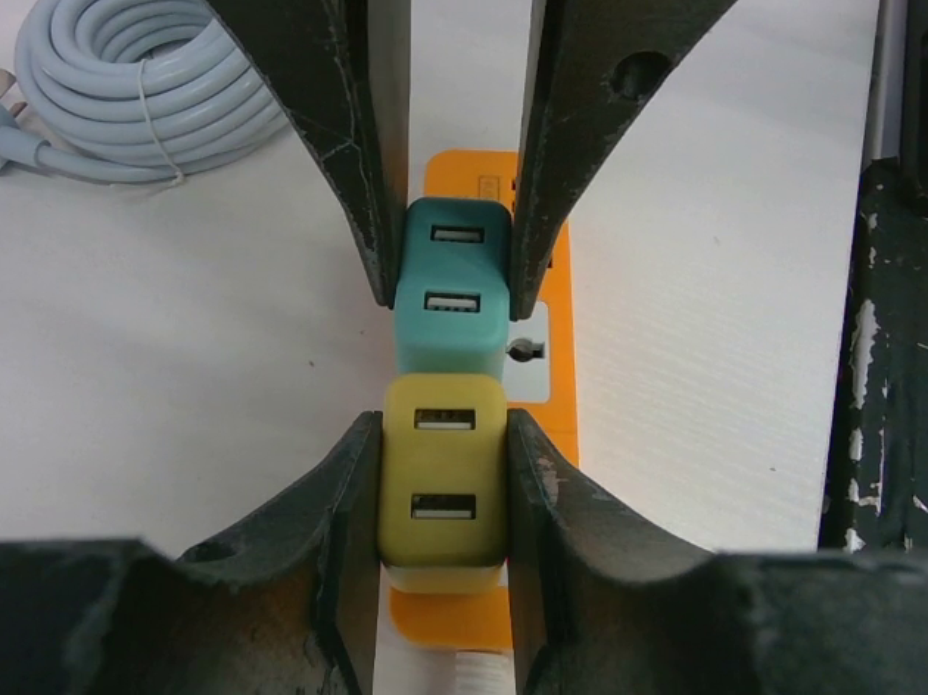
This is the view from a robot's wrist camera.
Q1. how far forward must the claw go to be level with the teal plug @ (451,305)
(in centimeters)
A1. 1.6 cm

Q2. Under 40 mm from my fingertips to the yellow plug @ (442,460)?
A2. yes

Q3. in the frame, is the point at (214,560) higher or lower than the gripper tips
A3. lower

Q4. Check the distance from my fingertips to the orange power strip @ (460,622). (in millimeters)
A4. 47 mm

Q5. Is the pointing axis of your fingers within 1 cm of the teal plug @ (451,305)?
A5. no

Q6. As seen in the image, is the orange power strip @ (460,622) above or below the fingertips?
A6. below

